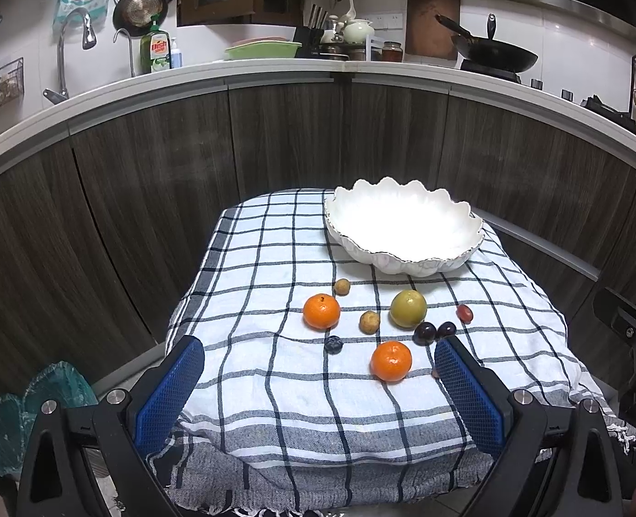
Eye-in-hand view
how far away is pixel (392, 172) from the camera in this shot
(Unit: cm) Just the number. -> 89.0
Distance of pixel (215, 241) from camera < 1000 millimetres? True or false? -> True.
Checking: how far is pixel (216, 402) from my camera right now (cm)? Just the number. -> 25.7
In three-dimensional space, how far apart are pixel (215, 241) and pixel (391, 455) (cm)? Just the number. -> 44.0
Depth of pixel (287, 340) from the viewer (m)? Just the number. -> 0.325
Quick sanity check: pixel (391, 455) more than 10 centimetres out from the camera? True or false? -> True.
